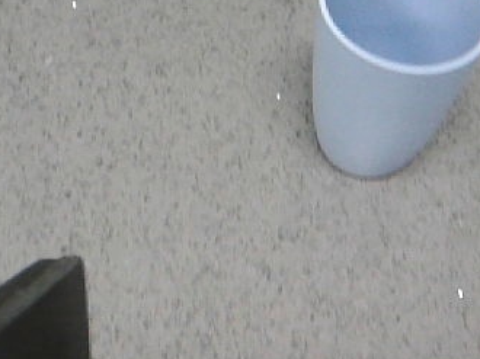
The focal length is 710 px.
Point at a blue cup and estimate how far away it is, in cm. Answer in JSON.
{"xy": [405, 21], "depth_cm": 36.2}
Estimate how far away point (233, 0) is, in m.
0.444
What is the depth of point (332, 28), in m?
0.294
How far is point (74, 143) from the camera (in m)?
0.372
